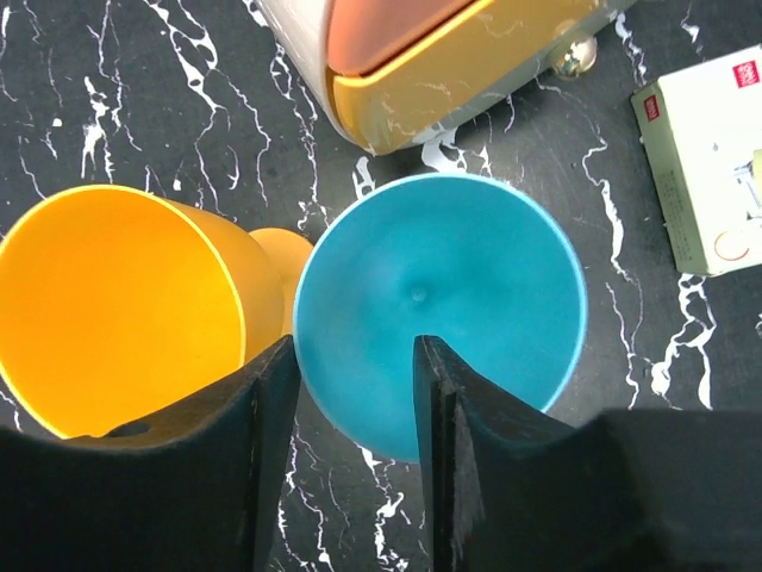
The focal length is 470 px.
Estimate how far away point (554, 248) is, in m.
0.140
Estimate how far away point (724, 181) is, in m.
0.246
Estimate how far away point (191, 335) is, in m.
0.218
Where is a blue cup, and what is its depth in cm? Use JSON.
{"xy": [456, 259], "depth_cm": 17.8}
